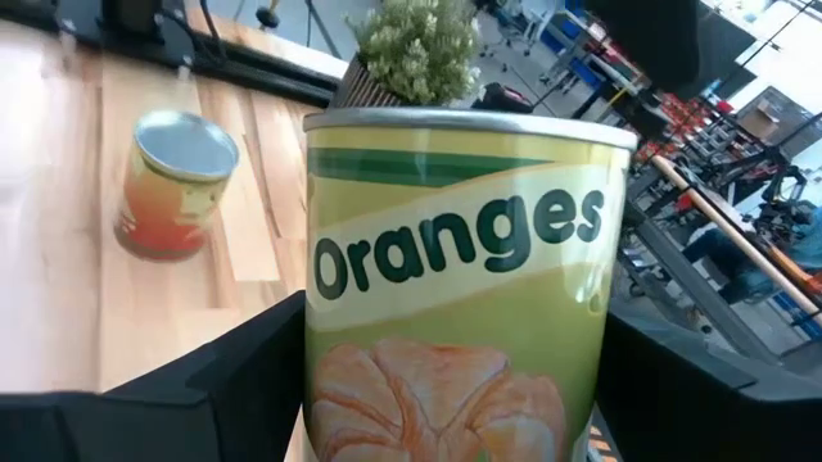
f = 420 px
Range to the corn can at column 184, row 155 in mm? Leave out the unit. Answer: 283
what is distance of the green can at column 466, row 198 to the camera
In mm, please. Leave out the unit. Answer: 66
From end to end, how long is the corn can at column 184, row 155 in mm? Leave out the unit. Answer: 118
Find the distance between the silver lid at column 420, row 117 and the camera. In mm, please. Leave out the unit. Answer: 65
